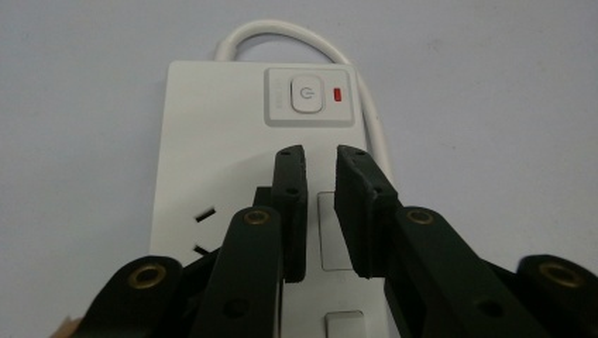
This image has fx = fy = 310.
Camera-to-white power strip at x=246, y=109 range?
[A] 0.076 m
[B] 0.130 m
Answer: B
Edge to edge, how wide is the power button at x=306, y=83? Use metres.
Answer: 0.013 m
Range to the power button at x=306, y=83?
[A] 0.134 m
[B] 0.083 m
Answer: A
